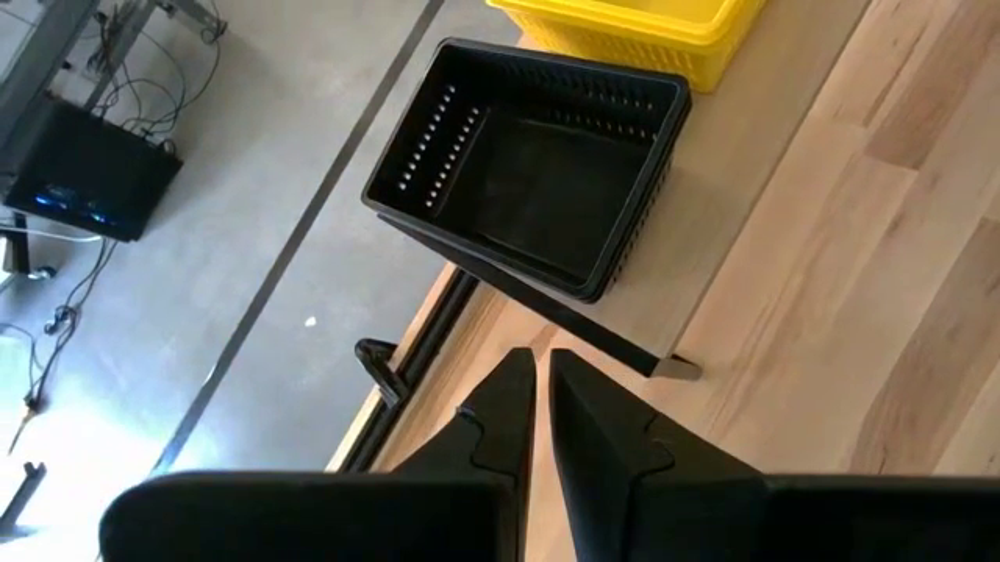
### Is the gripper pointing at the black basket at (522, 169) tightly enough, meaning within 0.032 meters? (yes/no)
Yes

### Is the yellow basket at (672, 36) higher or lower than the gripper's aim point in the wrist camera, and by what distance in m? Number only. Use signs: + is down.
-0.09

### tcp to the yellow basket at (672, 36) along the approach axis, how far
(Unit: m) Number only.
0.19

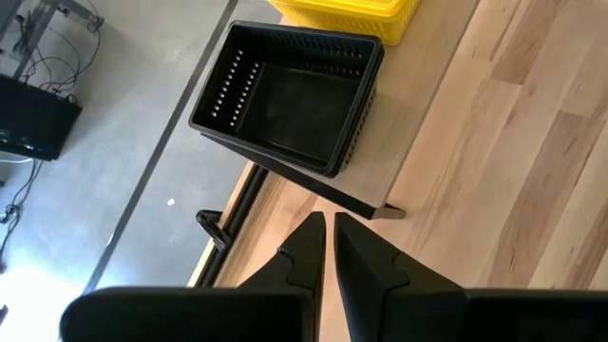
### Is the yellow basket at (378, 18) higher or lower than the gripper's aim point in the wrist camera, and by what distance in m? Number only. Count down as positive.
-0.09

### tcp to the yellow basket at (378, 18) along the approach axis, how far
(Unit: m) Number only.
0.19

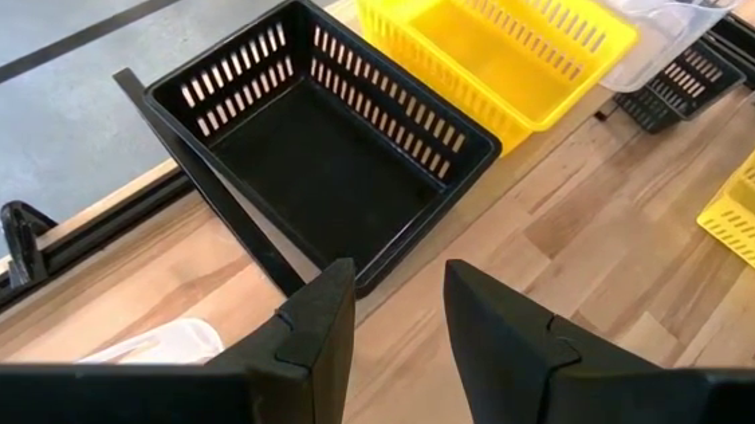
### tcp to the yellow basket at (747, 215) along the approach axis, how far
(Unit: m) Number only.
0.28

